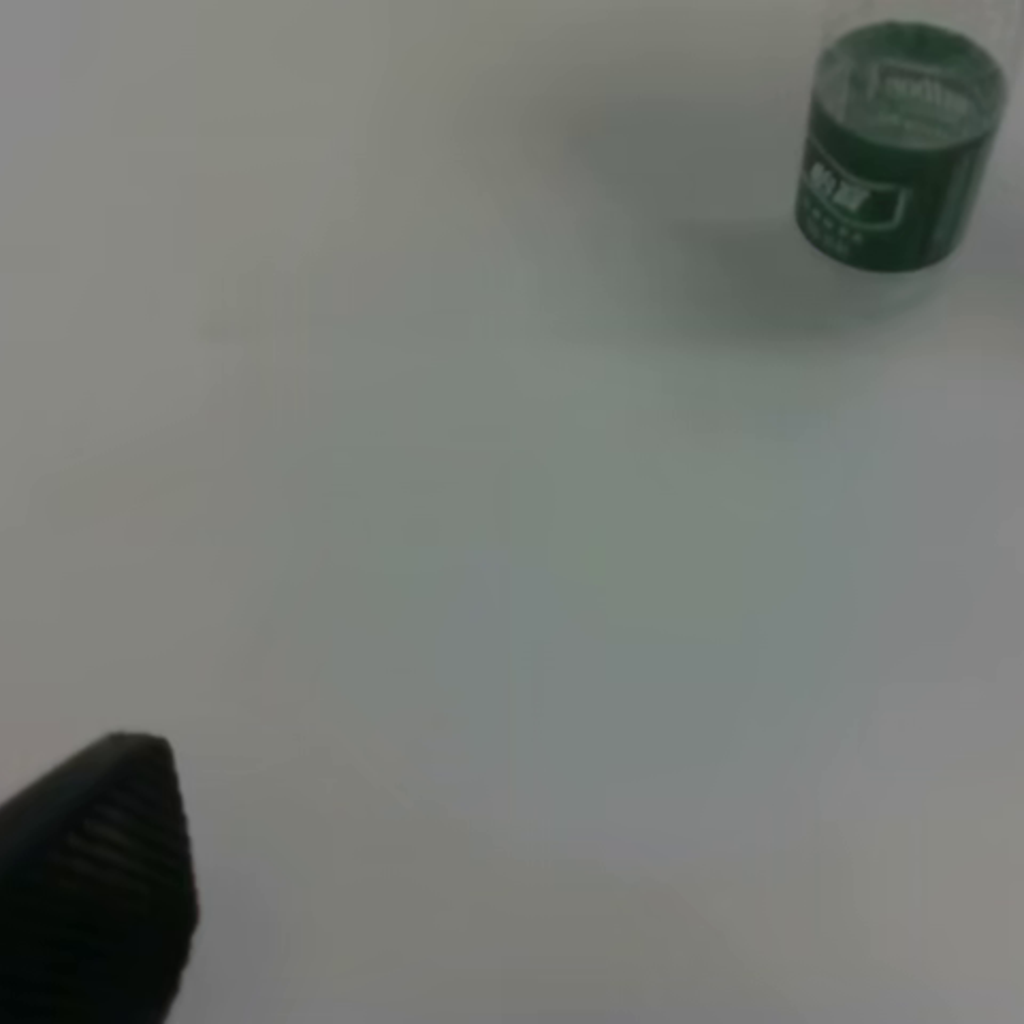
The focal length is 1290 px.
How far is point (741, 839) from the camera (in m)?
0.32
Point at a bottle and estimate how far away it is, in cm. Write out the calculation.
Position in the image: (901, 146)
Endpoints: (809, 116), (993, 142)
Size in pixels = √((993 − 809)² + (142 − 116)²) = 186 px
Physical size ≈ 5.4 cm
Distance from the camera = focal length × physical size / size in pixels = 1290 × 5.4 / 186 = 37.5 cm
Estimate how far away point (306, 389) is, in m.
0.41
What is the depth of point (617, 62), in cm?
52.4
